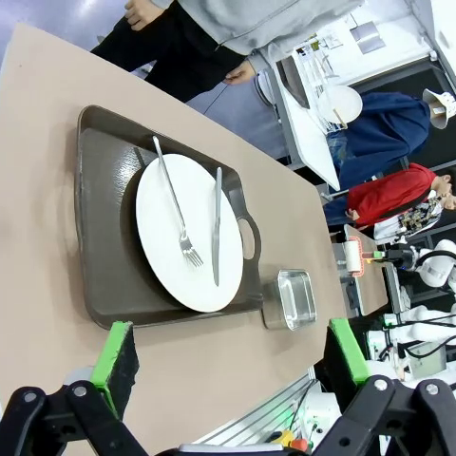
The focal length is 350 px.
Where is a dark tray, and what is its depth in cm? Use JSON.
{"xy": [123, 289], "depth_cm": 41.0}
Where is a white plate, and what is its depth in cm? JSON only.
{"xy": [342, 99], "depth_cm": 184.5}
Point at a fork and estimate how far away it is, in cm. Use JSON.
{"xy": [190, 254], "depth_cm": 52.1}
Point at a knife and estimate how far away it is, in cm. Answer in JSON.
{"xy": [219, 171], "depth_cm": 62.6}
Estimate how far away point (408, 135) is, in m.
1.72
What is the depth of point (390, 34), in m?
4.40
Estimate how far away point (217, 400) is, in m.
0.50
